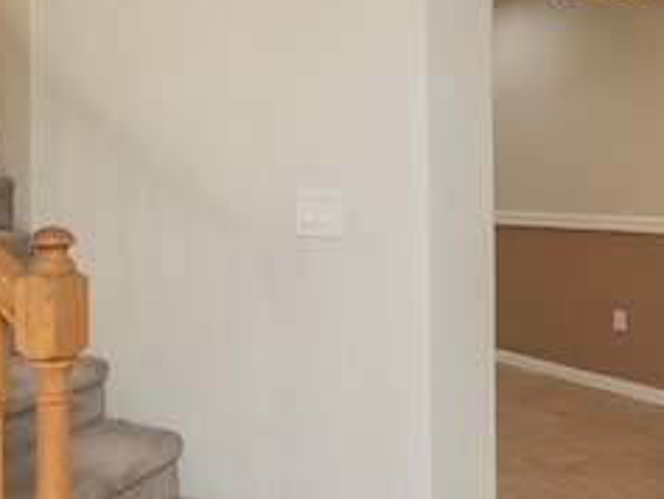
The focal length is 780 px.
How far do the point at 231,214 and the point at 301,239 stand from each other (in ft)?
0.73

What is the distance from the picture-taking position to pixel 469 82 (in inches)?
75.5

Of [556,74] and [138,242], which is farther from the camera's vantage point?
[556,74]

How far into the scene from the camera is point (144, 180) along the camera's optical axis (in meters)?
2.23

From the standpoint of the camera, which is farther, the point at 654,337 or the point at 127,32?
the point at 654,337

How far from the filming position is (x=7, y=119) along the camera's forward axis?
2.59 metres

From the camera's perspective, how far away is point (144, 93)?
7.25ft

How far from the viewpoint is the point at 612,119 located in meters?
4.69

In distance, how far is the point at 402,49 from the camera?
183cm

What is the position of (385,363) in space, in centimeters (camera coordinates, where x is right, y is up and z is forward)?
(11, -26, 194)

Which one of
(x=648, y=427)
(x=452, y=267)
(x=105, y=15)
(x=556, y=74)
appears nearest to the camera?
(x=452, y=267)

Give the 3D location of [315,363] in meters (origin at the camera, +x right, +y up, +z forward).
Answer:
(-0.06, -0.28, 2.03)

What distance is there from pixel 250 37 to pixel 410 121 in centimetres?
52

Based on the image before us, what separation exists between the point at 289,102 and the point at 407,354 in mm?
689

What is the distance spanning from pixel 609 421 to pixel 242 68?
3.07 meters

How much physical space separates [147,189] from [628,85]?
3.30 m

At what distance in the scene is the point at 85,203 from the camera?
2351 millimetres

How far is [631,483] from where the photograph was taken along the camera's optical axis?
3.49m

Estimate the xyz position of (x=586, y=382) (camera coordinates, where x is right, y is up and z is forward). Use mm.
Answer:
(1461, -757, 4969)

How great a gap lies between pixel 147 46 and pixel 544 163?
11.3ft

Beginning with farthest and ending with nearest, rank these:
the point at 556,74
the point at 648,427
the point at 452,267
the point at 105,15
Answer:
the point at 556,74 > the point at 648,427 > the point at 105,15 > the point at 452,267

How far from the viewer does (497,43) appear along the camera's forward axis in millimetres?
5331
